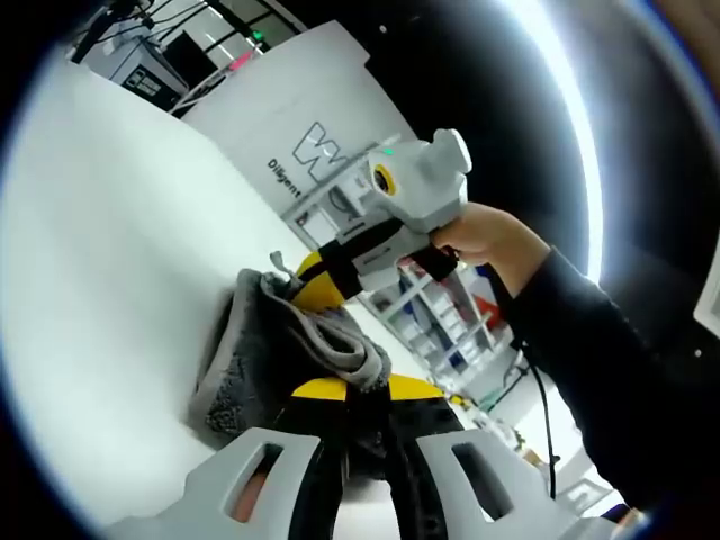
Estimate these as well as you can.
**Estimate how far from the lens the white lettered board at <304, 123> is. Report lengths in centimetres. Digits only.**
228.2

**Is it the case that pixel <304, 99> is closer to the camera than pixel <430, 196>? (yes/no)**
no

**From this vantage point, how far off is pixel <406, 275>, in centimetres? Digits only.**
272.8

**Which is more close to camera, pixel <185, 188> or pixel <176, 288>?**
pixel <176, 288>

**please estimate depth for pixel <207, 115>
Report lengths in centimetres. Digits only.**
176.5

